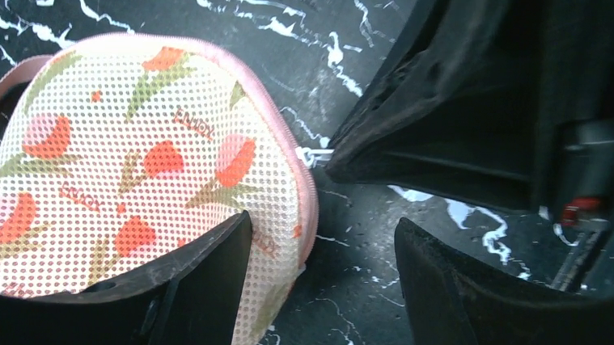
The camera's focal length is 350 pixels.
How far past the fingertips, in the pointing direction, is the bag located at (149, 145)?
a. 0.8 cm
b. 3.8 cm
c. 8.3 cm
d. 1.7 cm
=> b. 3.8 cm
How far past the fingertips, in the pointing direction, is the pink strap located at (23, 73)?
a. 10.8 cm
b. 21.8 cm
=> a. 10.8 cm
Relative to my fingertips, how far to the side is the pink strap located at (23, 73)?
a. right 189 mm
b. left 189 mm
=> b. left 189 mm
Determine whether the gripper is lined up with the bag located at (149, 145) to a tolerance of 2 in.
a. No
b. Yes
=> a. No
